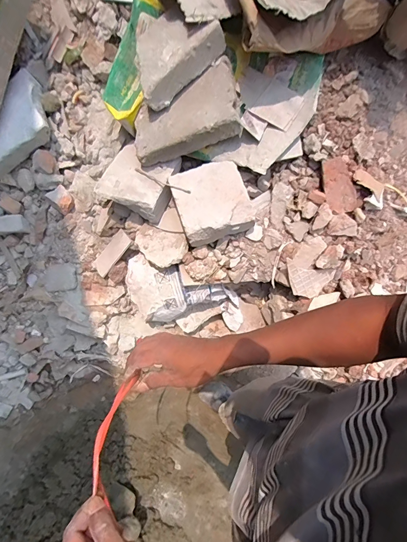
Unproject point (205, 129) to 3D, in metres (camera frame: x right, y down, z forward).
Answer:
(0.005, -0.367, 0.821)

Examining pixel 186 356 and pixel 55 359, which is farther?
pixel 55 359

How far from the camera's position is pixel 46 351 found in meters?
1.157

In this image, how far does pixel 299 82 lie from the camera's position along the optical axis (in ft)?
2.712

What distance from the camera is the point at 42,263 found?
1102 millimetres

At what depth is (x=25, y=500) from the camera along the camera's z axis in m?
1.052

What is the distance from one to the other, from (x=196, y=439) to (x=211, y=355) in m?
0.960

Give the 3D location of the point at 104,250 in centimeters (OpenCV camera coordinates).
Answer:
(-33.5, -6.8, 107.8)

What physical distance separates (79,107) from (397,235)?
1083 millimetres

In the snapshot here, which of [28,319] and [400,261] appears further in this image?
[28,319]

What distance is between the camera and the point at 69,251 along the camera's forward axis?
3.580 ft

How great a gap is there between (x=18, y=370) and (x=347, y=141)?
1347 millimetres

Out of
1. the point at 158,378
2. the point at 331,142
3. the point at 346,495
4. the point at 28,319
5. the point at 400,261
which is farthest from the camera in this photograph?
the point at 28,319

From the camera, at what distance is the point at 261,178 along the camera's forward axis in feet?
3.033

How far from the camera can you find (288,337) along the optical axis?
1.370ft

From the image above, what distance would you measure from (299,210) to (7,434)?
1262 mm

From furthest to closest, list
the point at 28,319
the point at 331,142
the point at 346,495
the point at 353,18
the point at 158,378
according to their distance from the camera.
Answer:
the point at 28,319
the point at 331,142
the point at 353,18
the point at 158,378
the point at 346,495

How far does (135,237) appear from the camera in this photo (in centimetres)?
101.6

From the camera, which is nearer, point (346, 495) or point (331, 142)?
point (346, 495)

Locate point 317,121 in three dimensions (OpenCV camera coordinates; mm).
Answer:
(313, -410, 870)

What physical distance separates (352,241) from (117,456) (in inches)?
42.90

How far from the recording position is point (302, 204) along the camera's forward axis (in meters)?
0.904

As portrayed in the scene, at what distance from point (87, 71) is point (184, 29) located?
16.62 inches
